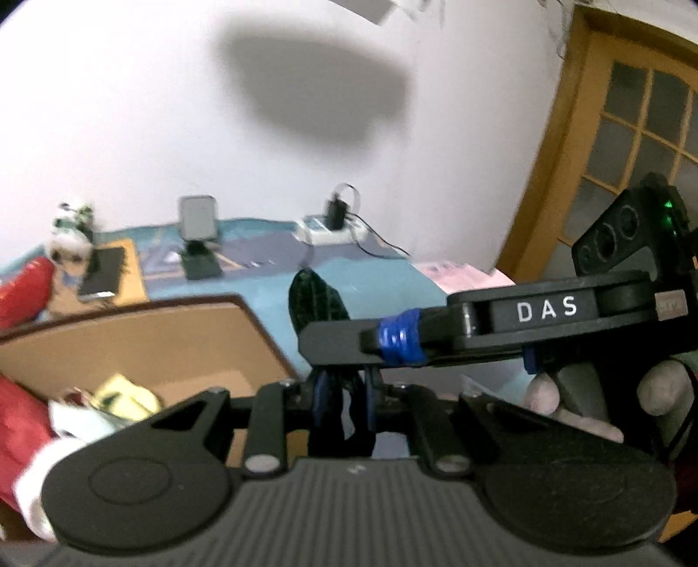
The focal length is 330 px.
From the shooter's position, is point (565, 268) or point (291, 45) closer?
point (291, 45)

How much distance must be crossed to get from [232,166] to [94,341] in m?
0.480

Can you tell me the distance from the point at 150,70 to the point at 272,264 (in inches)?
18.27

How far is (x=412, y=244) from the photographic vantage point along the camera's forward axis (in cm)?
110.2

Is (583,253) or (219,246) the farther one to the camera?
(219,246)

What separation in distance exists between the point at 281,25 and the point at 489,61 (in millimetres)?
730

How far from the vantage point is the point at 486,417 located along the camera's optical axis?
0.250ft

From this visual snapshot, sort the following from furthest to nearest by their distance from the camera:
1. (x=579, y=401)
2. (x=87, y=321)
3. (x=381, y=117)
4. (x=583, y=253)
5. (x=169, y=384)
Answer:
(x=381, y=117)
(x=169, y=384)
(x=87, y=321)
(x=583, y=253)
(x=579, y=401)

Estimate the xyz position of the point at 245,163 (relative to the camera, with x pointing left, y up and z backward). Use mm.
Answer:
(243, 267, -625)

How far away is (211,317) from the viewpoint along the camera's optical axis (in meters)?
0.326

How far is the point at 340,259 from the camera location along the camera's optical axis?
2.233ft

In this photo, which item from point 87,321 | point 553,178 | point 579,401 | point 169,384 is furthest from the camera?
point 553,178

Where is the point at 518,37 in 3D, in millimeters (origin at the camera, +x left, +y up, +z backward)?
(-598, 945, -830)

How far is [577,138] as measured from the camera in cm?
117.9

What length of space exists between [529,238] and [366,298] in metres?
1.319

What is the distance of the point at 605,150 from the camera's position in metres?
1.109

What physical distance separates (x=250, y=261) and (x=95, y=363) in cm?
39.0

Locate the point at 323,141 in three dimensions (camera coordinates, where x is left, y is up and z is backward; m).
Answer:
(0.085, 0.346, -0.703)

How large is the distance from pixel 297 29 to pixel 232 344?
618mm

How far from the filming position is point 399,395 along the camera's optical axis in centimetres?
10.1

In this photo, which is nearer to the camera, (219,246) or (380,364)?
(380,364)

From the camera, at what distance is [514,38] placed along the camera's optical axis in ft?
2.688

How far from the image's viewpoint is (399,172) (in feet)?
2.936
